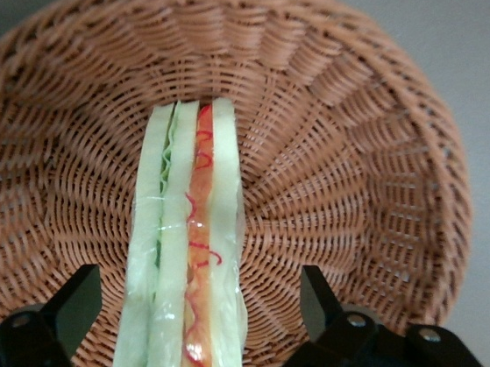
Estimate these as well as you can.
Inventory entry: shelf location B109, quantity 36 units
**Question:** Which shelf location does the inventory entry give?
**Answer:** Shelf B109

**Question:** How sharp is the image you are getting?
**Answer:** The image is a little soft, though the weave and the main shapes are still easy to make out.

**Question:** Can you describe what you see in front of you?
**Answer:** A round woven basket fills most of the view, with a plastic-wrapped sandwich lying in it. The sandwich shows pale bread layers with green and orange-red fillings. Two dark gripper fingers reach in from the lower left and lower right, and a plain grey surface shows at the corners.

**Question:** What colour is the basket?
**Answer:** The basket is an orange-brown colour.

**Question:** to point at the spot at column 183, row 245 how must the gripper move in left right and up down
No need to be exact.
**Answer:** left: 0.01 m; up: 0.02 m

